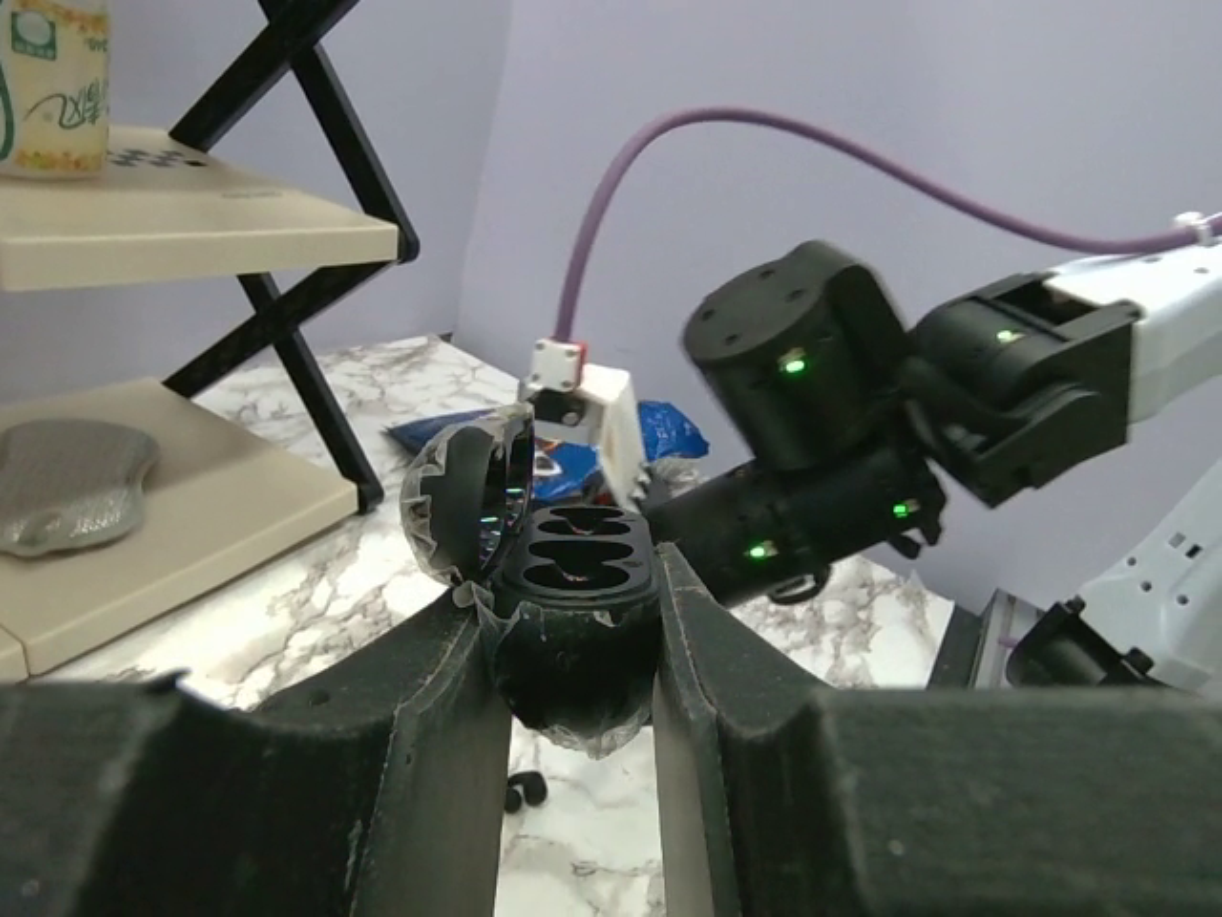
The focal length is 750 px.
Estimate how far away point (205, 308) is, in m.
0.68
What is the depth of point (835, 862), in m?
0.03
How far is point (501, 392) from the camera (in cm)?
88.4
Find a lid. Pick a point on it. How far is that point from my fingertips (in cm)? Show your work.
Where the fingertips would meet: at (584, 562), depth ≈ 14.9 cm
Lid: at (464, 497), depth ≈ 10.3 cm
Ahead = object depth - fingertip depth = 10.3 - 14.9 = -4.6 cm
Right of the fingertips ≈ -1.4 cm
Down from the fingertips ≈ -1.5 cm
Total distance = sqrt(ahead^2 + right^2 + down^2) = sqrt((-4.6)^2 + (-1.4)^2 + (-1.5)^2) = 5.0 cm
